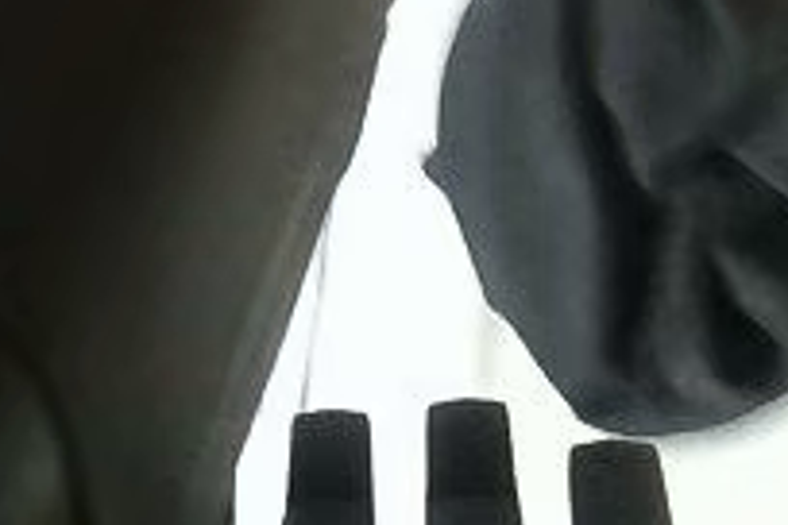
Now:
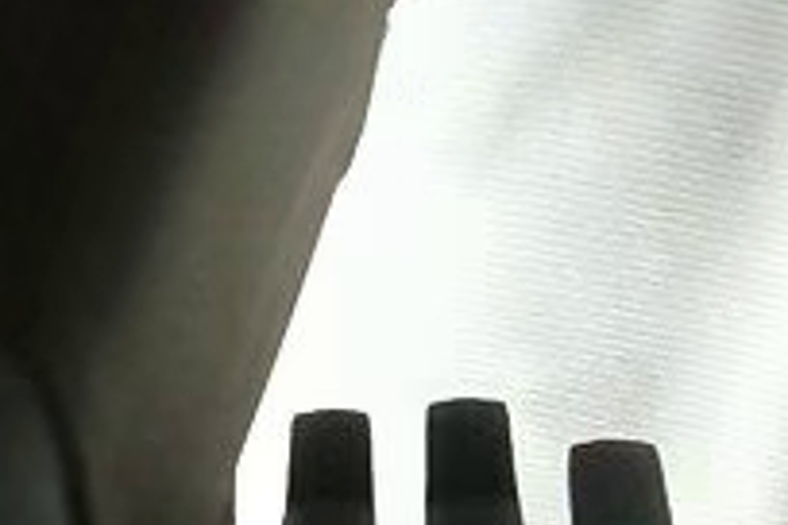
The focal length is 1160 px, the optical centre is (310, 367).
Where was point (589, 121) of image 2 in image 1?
out of view
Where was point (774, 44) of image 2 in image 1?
out of view
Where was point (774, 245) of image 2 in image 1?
out of view
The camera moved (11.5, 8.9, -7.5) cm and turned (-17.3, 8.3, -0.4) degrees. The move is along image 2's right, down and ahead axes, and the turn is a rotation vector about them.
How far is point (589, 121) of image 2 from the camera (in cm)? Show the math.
Match in image 1: out of view, so can't triangulate
Depth by eye ≈ 46.4 cm
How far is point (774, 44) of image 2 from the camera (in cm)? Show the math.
Match in image 1: out of view, so can't triangulate
Depth by eye ≈ 45.0 cm
